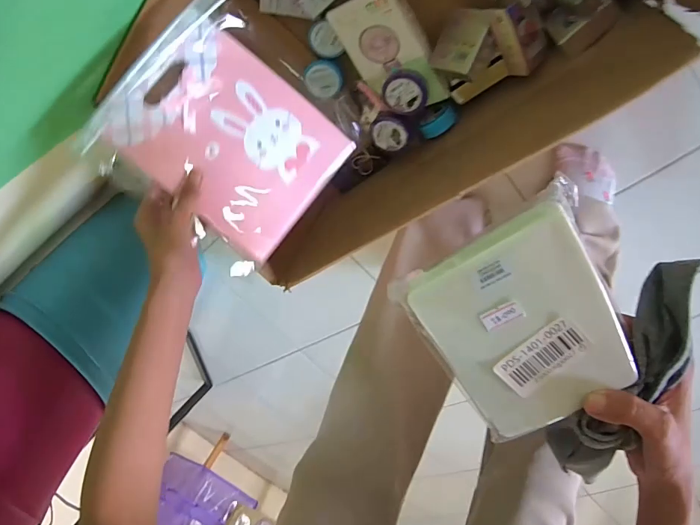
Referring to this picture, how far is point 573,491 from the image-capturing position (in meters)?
0.334

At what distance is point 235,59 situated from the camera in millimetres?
383

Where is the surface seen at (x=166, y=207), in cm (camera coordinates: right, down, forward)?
(-16.0, -4.8, 37.8)

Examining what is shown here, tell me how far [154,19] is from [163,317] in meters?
0.309

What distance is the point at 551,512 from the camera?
0.312 m

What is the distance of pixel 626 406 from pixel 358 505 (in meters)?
0.241

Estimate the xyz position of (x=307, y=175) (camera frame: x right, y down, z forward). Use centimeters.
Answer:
(-4.0, -8.2, 43.0)

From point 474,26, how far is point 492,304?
0.351 meters

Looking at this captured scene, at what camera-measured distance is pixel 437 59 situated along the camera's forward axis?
1.565 feet

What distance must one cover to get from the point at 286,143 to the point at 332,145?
45 millimetres

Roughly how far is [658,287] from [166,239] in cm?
36.7

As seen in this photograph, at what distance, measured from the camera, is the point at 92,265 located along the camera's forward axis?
0.717 meters

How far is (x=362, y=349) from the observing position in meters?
0.454

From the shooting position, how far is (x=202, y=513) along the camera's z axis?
1275 mm

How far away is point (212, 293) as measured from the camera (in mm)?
1121

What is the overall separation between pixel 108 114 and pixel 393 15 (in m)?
0.315

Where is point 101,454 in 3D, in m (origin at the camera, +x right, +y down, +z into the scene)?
(-0.172, 0.136, 0.268)

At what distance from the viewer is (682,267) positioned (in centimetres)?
20.2
